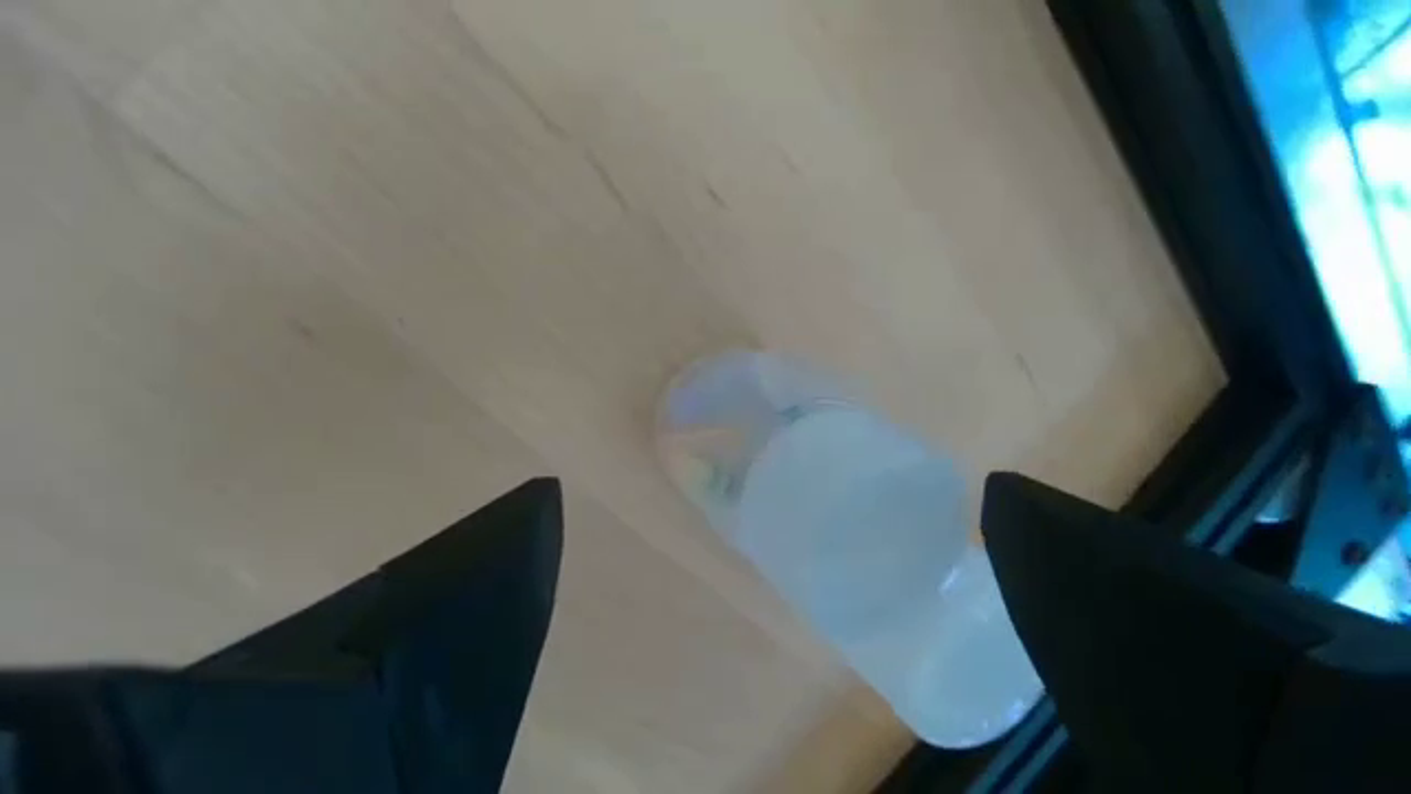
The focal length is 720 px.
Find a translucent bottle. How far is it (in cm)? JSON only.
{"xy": [849, 561], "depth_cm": 10.5}
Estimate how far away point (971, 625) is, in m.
0.12
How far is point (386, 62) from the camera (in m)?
0.12
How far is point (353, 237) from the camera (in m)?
0.12
